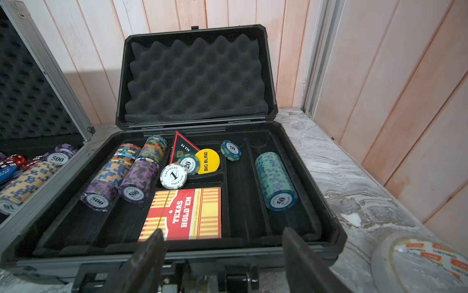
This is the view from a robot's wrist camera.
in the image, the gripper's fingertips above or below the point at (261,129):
below
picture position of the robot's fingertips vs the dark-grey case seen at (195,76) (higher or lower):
lower
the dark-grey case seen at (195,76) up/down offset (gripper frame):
up by 5 centimetres
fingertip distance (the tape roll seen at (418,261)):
22 centimetres
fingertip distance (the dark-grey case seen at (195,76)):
35 centimetres
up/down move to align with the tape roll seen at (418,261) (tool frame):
down by 9 centimetres
